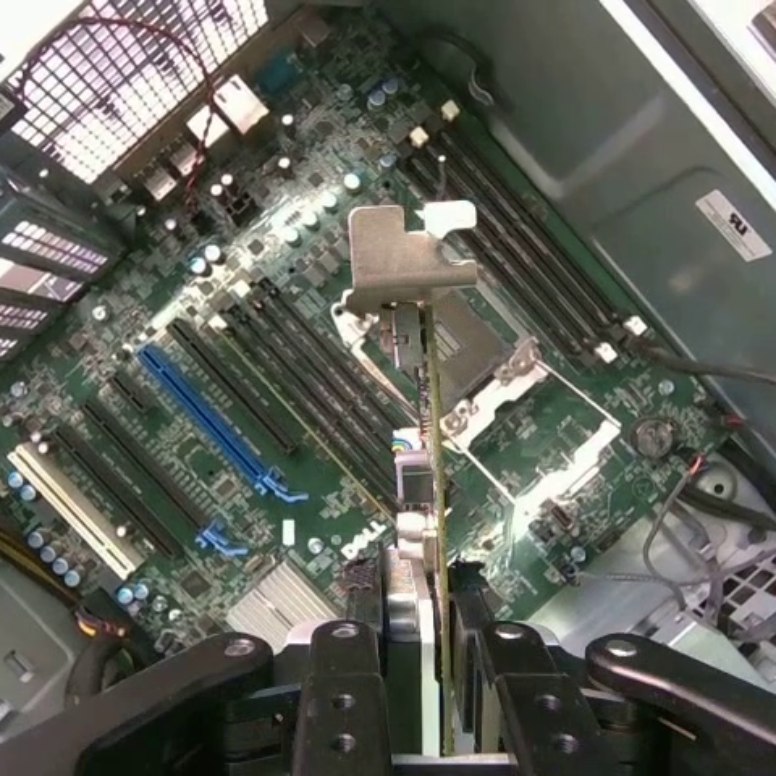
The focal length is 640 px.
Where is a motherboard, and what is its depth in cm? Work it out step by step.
Location: (196, 435)
Opposite edges: (140, 218), (532, 610)
Span in pixels = √((532 − 140)² + (610 − 218)²) = 554 px
Physical span ≈ 29.1 cm
Distance = focal length × physical span / span in pixels = 640 × 29.1 / 554 = 33.6 cm
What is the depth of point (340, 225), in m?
0.33
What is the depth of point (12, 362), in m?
0.33
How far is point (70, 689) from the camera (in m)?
0.27
